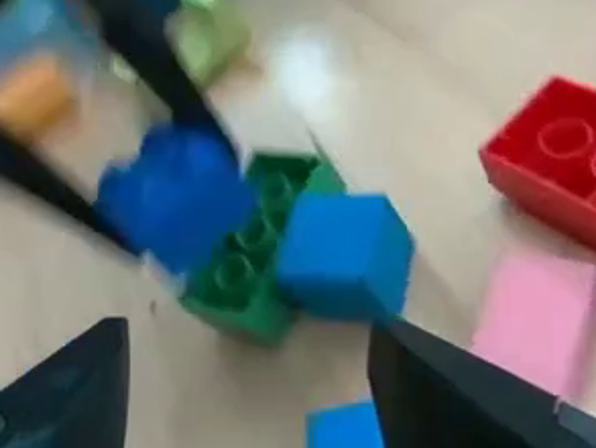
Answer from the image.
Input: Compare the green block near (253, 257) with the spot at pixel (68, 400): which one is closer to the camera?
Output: The spot at pixel (68, 400)
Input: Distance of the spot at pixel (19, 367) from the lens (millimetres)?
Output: Roughly 273 millimetres
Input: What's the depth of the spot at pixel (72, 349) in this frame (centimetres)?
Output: Roughly 9 centimetres
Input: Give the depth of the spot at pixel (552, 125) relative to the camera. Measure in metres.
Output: Roughly 0.20 metres
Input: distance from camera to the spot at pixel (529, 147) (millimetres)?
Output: Roughly 200 millimetres
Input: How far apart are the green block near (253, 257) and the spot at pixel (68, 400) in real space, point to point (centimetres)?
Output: Roughly 15 centimetres
